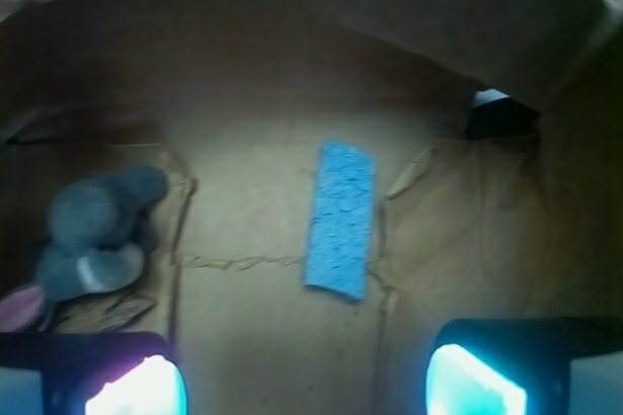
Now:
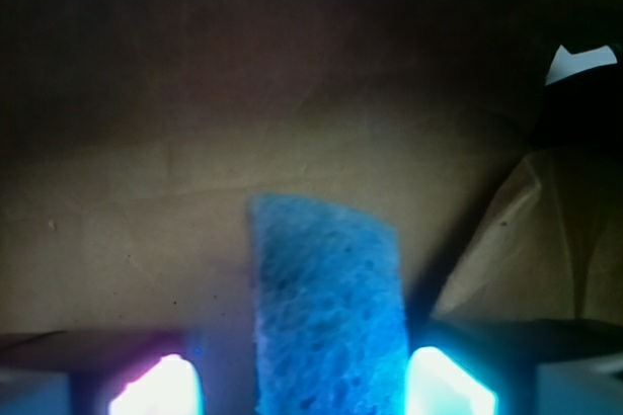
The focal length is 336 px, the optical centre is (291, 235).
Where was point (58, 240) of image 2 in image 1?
[230, 158]
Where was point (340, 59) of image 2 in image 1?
[357, 87]
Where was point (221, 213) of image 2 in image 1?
[298, 153]
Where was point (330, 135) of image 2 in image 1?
[351, 121]
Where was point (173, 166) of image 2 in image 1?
[280, 131]
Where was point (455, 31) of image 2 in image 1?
[414, 75]
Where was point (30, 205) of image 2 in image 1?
[220, 142]
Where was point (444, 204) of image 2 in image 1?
[405, 159]
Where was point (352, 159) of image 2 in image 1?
[360, 133]
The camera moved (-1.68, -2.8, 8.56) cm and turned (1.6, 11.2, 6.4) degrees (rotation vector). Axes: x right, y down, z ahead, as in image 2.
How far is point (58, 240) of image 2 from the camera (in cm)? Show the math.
Match in image 1: (230, 158)
Lens distortion: too large to triangulate
Depth by eye ≈ 6.3 cm
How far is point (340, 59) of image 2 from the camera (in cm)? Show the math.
Match in image 1: (357, 87)
Lens distortion: small
With the camera's turn undone = (357, 87) rotated by (-1.6, -11.2, -6.4) degrees = (274, 97)
Disparity in x = 274 − 340 = -66 px
Pixels from centre = 274 − 291 = -17 px
Depth = (focal length × move right − pixels from centre × move ahead) / disparity = (336 × (-1.68) − (-17) × 8.56) / (-66) = (-564.48 − (-145.52)) / (-66) = -418.96 / (-66) = 6.3 cm
